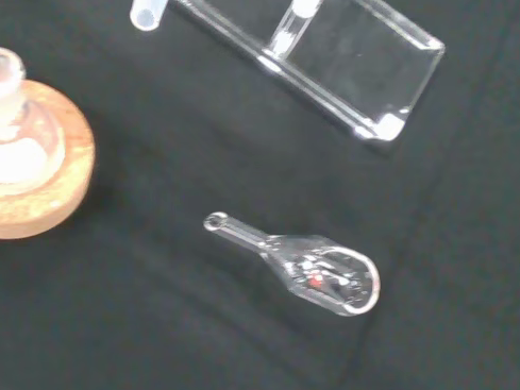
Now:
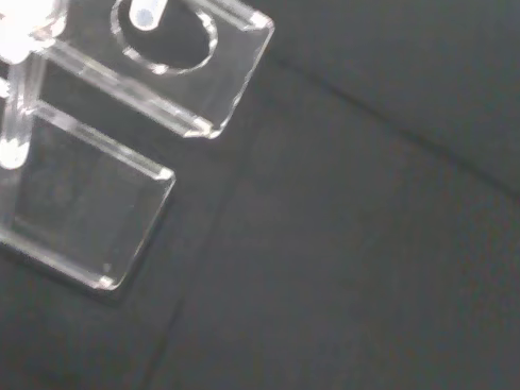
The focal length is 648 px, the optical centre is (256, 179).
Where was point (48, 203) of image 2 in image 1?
[330, 55]
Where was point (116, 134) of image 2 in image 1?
[388, 1]
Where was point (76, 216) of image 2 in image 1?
[353, 70]
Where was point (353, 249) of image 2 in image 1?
out of view
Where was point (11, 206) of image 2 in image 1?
[299, 52]
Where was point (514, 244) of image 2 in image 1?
out of view
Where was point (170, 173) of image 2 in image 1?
[440, 44]
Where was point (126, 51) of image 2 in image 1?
out of view
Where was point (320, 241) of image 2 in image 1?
out of view
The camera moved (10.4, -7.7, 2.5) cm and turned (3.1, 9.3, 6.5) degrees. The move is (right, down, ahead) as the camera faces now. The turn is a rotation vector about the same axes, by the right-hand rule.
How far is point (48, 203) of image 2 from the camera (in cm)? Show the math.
Match in image 1: (330, 55)
Lens distortion: small
With the camera's turn undone = (330, 55) rotated by (-3.1, -9.3, -6.5) degrees = (212, 90)
Shift in x = 212 - 48 = 164 px
Pixels from centre = 212 - 256 = -44 px
Depth = (focal length × move right - pixels from centre × move ahead) / shift = (648 × 10.4 - (-44) × 2.5) / 164 = (6739.2 - (-110)) / 164 = 6849.2 / 164 = 41.8 cm
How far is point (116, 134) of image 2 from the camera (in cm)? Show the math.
Match in image 1: (388, 1)
Lens distortion: small
With the camera's turn undone = (388, 1) rotated by (-3.1, -9.3, -6.5) degrees = (262, 33)
Shift in x = 262 - 116 = 146 px
Pixels from centre = 262 - 256 = 6 px
Depth = (focal length × move right - pixels from centre × move ahead) / shift = (648 × 10.4 - 6 × 2.5) / 146 = (6739.2 - 15) / 146 = 6724.2 / 146 = 46.1 cm
